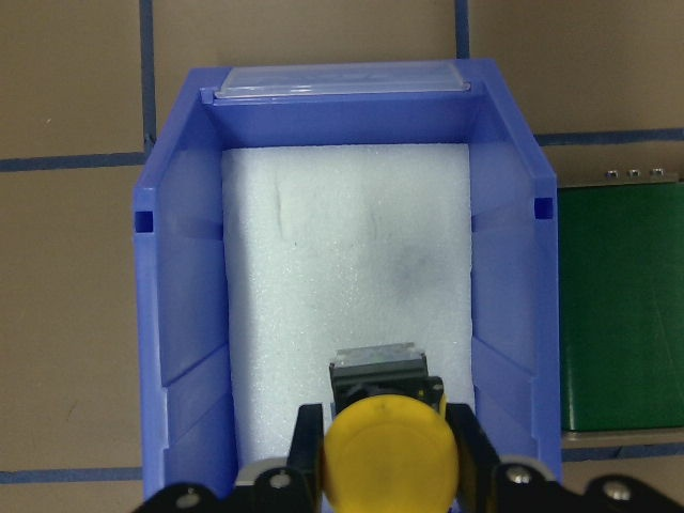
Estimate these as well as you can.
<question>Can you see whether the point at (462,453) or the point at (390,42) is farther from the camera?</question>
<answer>The point at (390,42) is more distant.</answer>
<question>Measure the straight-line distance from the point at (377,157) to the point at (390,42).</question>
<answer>Around 93 mm.</answer>
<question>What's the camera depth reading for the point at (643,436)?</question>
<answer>304 mm or so.</answer>
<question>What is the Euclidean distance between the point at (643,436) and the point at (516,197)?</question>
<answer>I'd say 175 mm.</answer>
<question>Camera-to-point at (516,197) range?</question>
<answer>The depth is 262 mm.</answer>
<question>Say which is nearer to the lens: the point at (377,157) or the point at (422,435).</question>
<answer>The closer one is the point at (422,435).</answer>
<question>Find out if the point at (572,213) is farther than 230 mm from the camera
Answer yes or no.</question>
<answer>yes</answer>
